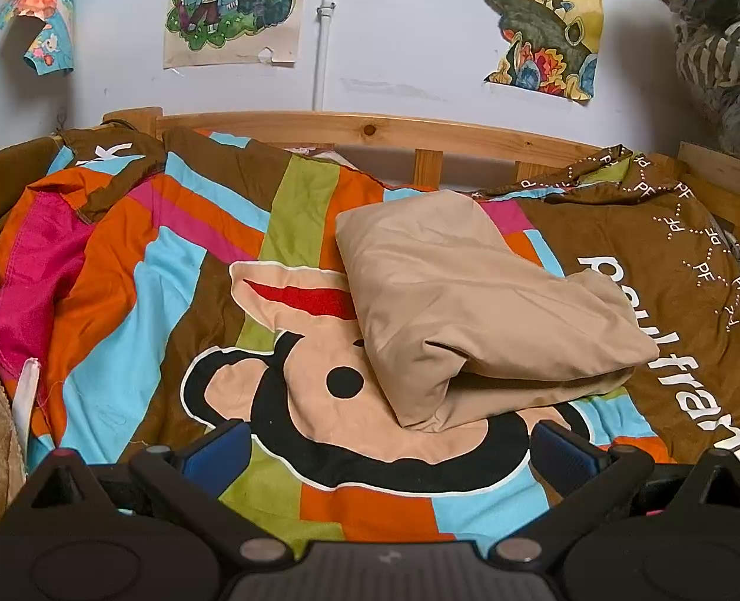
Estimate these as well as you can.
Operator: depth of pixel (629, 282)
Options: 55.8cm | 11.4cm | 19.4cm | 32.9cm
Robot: 55.8cm
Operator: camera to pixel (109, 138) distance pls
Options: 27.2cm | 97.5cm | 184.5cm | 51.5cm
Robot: 51.5cm
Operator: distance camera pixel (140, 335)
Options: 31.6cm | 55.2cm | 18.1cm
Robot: 31.6cm
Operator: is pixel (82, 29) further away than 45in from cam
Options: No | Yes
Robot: No
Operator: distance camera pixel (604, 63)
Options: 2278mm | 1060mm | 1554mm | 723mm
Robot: 723mm
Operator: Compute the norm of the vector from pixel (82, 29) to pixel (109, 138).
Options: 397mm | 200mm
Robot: 397mm
